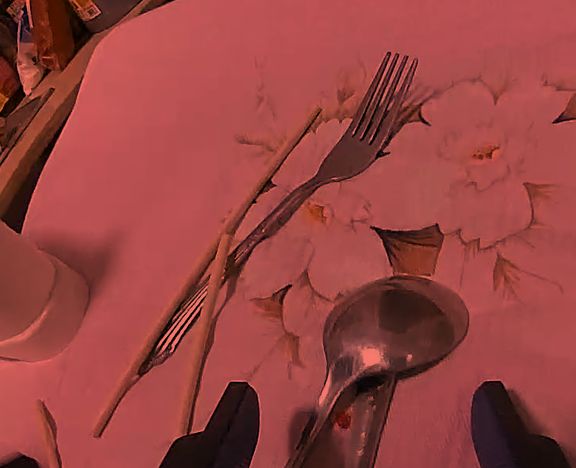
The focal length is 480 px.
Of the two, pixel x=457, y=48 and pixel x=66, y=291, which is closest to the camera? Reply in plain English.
Looking at pixel x=457, y=48 and pixel x=66, y=291, what sits nearer the lens is pixel x=457, y=48.

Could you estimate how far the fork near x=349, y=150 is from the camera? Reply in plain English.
The fork near x=349, y=150 sits 20.9 centimeters from the camera.

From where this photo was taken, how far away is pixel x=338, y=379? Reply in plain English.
The camera depth at pixel x=338, y=379 is 13.7 centimeters.

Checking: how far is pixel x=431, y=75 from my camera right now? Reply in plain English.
The distance from the camera to pixel x=431, y=75 comes out to 21.2 centimeters.

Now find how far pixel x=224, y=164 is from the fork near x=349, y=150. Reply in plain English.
Taking depth into account, the fork near x=349, y=150 and pixel x=224, y=164 are 7.6 centimeters apart.

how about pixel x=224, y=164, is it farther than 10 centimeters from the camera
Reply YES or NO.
YES

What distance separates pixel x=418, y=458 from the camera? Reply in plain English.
From the viewpoint of this photo, pixel x=418, y=458 is 11.4 centimeters away.

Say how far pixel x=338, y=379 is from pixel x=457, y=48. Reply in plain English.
The distance separating pixel x=338, y=379 and pixel x=457, y=48 is roughly 17.0 centimeters.

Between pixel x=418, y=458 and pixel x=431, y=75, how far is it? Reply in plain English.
The distance separating pixel x=431, y=75 and pixel x=418, y=458 is roughly 17.0 centimeters.

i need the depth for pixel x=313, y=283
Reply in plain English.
The range from the camera to pixel x=313, y=283 is 17.4 centimeters.

